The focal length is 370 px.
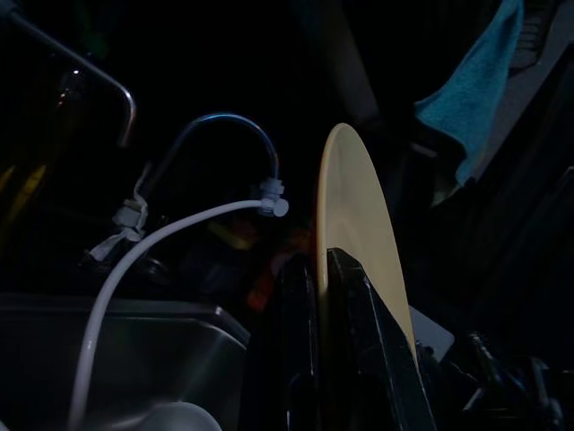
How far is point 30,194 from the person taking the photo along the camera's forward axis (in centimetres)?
37.9

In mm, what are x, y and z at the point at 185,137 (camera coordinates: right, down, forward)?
(-143, -102, 496)

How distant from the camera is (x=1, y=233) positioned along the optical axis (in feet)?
1.250

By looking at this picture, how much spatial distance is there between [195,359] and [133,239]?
10.63 inches

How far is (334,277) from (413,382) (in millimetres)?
29

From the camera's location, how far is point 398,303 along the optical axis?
236mm

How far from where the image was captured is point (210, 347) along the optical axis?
0.641 m

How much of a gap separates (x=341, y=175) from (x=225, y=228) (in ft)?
1.745

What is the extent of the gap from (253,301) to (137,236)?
1.097 feet

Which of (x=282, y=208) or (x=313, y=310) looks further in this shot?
(x=282, y=208)

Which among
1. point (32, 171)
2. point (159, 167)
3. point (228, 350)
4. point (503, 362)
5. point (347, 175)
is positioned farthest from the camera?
point (228, 350)

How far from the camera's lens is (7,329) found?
38.2 cm

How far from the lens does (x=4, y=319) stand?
0.377m

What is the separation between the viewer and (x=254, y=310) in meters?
0.750

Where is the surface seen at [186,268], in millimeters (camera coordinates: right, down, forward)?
(-197, 107, 690)

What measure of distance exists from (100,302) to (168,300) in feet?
0.959

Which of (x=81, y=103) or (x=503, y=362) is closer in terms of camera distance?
(x=503, y=362)

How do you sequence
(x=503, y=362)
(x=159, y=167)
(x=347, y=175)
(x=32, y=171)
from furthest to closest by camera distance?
1. (x=159, y=167)
2. (x=32, y=171)
3. (x=503, y=362)
4. (x=347, y=175)

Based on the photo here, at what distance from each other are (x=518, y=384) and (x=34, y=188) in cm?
46.6

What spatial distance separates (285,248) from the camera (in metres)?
0.758

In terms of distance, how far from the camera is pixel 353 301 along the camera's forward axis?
7.6 centimetres

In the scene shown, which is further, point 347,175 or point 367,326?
point 347,175

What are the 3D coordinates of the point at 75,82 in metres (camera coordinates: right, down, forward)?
(-0.213, -0.129, 0.361)
